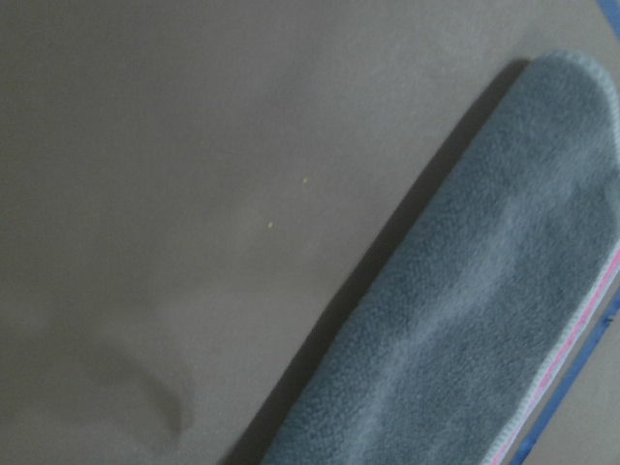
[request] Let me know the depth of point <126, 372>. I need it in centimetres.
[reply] 14.6
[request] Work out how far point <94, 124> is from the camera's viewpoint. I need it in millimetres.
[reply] 130
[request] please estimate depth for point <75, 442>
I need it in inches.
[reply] 5.7
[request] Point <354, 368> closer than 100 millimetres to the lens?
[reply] no
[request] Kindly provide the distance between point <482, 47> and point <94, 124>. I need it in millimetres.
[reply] 145
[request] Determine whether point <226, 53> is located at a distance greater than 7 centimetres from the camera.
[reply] yes
